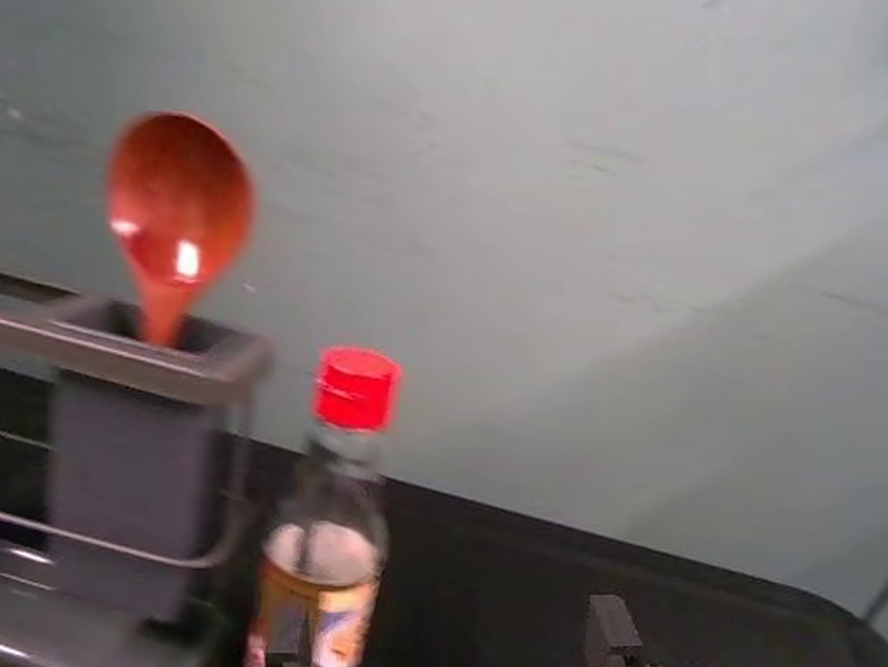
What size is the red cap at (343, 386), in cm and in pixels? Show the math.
Actual size ≈ 2.8 cm
Edges: (317, 382), (392, 394)
Size in the image = sqrt((392 - 317)^2 + (394 - 382)^2) = 76 px
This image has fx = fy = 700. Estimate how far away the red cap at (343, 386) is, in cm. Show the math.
Depth = focal length * actual size / size in the image = 700 * 2.8 / 76 = 25.8 cm
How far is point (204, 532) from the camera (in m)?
0.29
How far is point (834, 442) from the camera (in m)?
0.78
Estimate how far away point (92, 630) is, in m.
0.31
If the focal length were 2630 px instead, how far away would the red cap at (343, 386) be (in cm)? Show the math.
Depth = focal length * actual size / size in the image = 2630 * 2.8 / 76 = 96.9 cm
